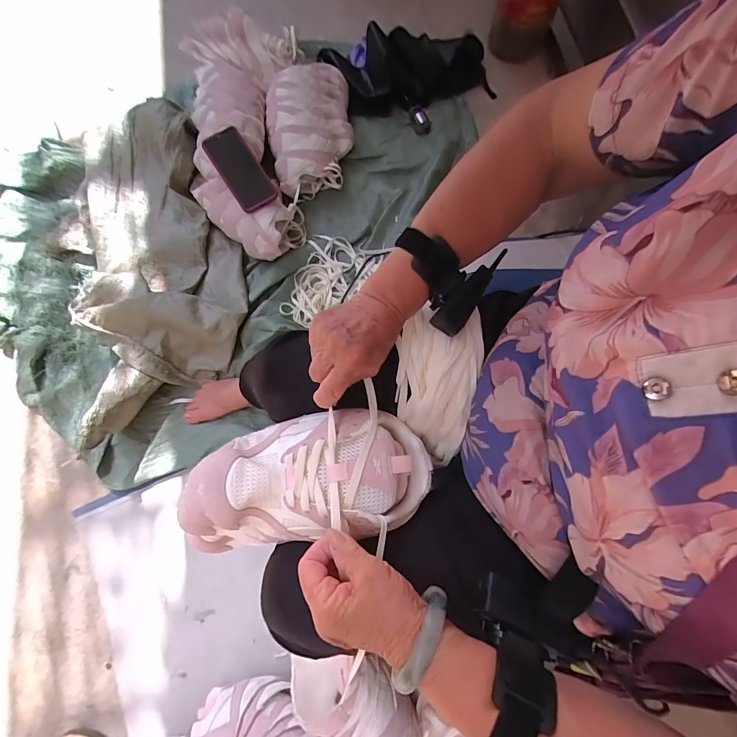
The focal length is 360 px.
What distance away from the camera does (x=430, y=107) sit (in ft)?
3.137

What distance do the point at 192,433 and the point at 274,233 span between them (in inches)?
17.71

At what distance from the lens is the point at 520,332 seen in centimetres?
33.0

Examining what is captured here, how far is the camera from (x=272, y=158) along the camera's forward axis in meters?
0.856

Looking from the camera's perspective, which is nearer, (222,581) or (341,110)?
(222,581)

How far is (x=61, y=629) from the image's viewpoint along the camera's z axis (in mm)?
663

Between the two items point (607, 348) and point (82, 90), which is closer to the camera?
point (607, 348)

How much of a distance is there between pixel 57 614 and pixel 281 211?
0.897 meters

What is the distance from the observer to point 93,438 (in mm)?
638

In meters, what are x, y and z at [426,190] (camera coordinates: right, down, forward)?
(0.143, -0.441, 0.883)

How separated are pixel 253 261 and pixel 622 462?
80.6 cm

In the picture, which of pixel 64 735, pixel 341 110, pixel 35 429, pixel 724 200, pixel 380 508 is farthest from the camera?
pixel 341 110

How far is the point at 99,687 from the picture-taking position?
0.638 metres

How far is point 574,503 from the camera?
0.232m

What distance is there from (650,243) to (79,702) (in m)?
1.031

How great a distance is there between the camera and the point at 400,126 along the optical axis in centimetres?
96.3

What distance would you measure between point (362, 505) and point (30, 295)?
94.0cm

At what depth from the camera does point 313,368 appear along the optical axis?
1.098 feet

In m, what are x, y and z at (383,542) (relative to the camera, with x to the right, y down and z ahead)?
(0.013, 0.152, 0.313)

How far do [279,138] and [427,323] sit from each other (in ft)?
2.351

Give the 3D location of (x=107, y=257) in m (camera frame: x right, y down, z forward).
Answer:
(-0.580, -0.248, 0.794)

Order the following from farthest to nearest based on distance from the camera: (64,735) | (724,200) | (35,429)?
(35,429) > (64,735) > (724,200)

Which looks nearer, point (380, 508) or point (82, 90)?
point (380, 508)
